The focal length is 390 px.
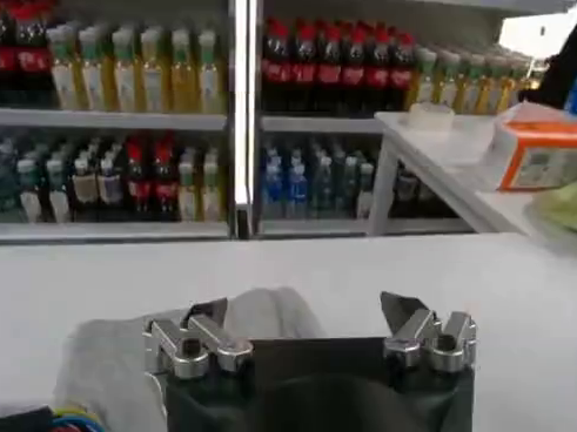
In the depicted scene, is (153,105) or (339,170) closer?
(153,105)

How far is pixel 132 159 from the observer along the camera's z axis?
1113mm

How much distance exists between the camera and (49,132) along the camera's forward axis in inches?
49.55

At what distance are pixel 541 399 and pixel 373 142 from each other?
119.1cm

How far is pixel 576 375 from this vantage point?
0.931 ft

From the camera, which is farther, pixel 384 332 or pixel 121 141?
pixel 121 141

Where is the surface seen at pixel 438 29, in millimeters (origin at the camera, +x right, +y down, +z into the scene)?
(541, -669, 1392)

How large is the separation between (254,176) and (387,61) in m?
0.497

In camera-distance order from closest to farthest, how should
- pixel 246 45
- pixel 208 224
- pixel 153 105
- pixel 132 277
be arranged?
pixel 132 277, pixel 246 45, pixel 153 105, pixel 208 224

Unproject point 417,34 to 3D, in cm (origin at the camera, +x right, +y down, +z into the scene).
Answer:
(46.2, -64.8, 138.6)

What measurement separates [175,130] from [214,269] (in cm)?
100.5

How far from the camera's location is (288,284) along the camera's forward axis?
0.356 metres

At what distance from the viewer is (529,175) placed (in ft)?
1.899

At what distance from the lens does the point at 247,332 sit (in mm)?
298

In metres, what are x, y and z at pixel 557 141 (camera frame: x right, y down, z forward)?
(0.392, -0.108, 0.555)

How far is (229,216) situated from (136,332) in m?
0.896

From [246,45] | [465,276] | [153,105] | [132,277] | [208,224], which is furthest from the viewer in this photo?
[208,224]

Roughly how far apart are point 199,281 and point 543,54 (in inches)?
54.25

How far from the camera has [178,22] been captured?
1.276m

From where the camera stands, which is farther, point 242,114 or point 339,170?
point 339,170

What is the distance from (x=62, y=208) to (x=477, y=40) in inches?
60.01

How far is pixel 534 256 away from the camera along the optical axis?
16.84 inches

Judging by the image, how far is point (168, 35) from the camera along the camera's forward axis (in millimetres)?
1059
